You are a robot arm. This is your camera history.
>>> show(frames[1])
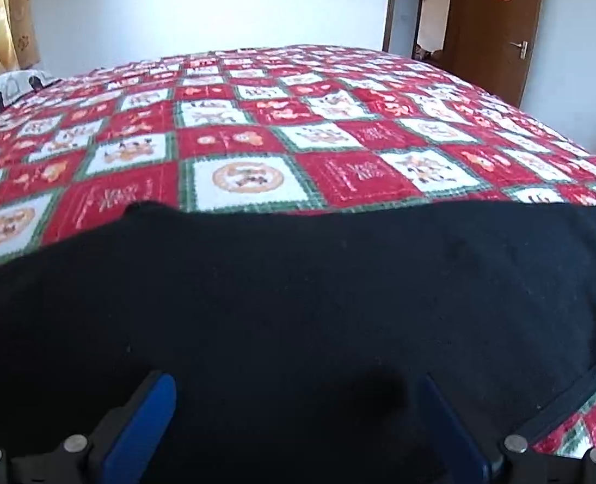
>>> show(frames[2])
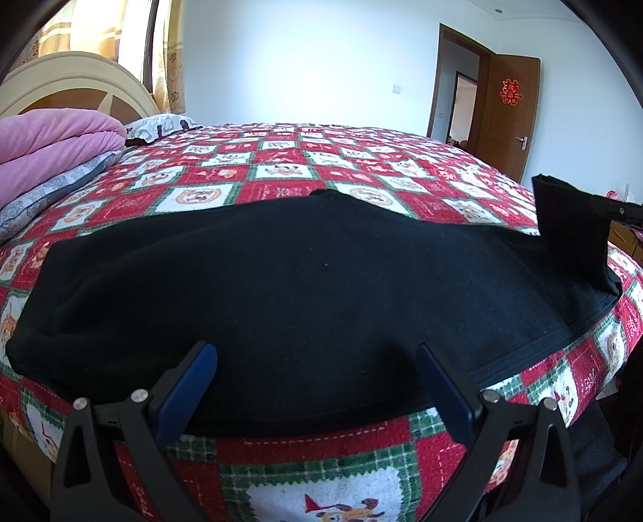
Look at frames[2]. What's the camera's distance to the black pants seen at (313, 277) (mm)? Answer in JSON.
{"answer_mm": 140}
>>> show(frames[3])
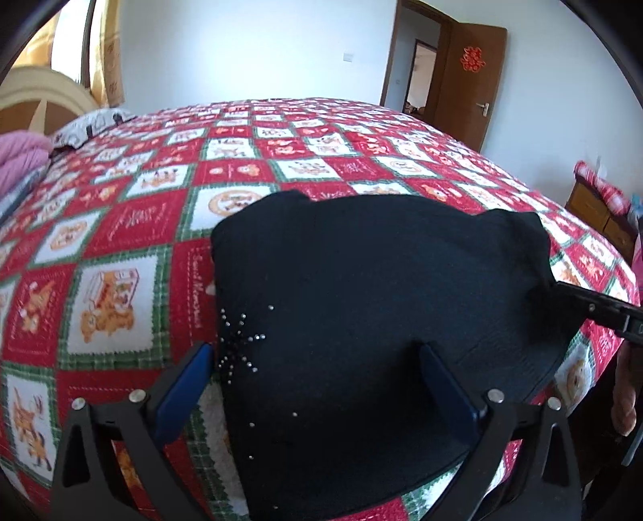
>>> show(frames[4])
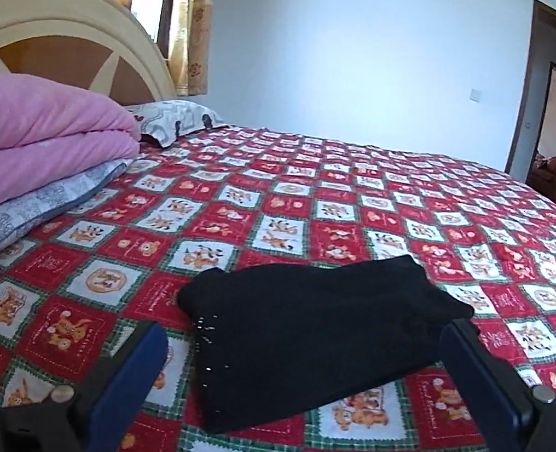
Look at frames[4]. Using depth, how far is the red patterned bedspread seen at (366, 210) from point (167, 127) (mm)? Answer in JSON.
{"answer_mm": 689}
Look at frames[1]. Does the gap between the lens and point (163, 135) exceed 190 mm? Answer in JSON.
{"answer": true}
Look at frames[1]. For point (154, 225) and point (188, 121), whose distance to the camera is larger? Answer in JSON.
{"answer": "point (188, 121)"}
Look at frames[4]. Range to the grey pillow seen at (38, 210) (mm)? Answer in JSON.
{"answer_mm": 427}
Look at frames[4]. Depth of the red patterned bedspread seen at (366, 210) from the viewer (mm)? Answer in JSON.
{"answer_mm": 685}
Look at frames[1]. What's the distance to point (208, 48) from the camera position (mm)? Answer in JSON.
{"answer_mm": 1925}
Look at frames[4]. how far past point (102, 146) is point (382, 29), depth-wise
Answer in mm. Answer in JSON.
{"answer_mm": 1404}
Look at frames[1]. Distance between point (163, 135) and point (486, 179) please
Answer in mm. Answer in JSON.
{"answer_mm": 327}
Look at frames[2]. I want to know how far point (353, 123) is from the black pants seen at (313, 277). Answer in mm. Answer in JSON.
{"answer_mm": 2461}
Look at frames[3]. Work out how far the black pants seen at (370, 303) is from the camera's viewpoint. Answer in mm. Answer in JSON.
{"answer_mm": 112}
